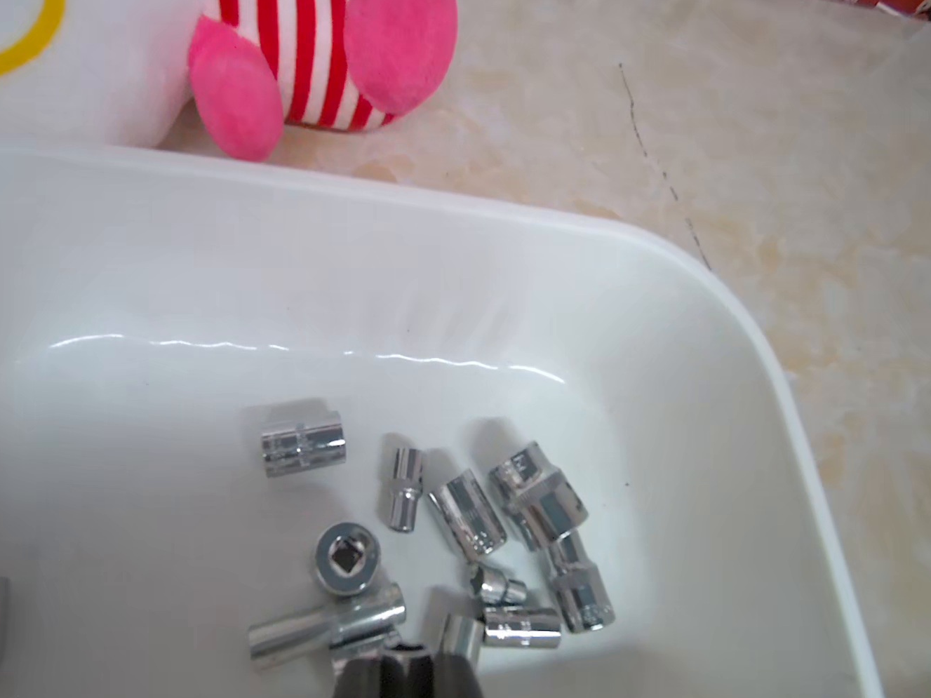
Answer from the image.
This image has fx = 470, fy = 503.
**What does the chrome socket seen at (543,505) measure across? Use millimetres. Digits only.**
22

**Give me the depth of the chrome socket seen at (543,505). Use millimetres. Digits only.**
154

